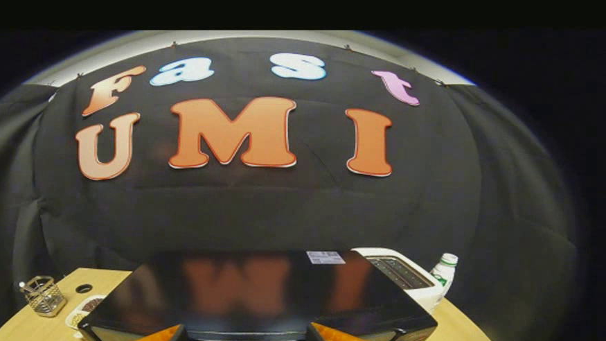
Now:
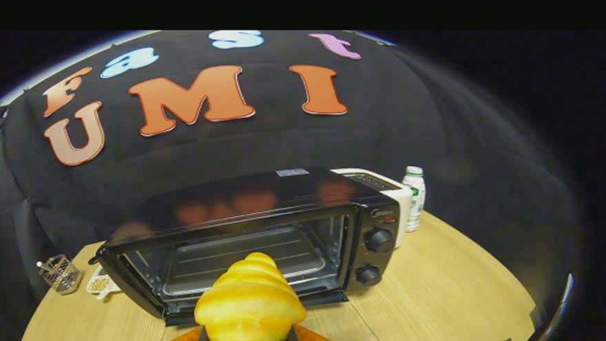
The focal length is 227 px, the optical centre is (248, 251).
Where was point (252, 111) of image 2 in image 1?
[293, 160]
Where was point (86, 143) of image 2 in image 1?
[112, 159]
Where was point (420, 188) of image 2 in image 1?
[448, 278]
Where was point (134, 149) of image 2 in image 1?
[158, 179]
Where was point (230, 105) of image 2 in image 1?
[272, 149]
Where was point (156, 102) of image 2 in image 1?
[195, 129]
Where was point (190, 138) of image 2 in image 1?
[219, 181]
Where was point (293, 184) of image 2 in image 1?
[326, 277]
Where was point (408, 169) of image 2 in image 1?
[444, 257]
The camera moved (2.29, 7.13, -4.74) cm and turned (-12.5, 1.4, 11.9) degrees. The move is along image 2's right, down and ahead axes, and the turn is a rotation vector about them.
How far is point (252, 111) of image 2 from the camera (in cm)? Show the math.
In image 1: (293, 160)
Lens distortion: too large to triangulate
Depth ≈ 68.3 cm
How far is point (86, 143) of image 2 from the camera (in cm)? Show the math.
In image 1: (112, 159)
Lens distortion: too large to triangulate
Depth ≈ 70.1 cm
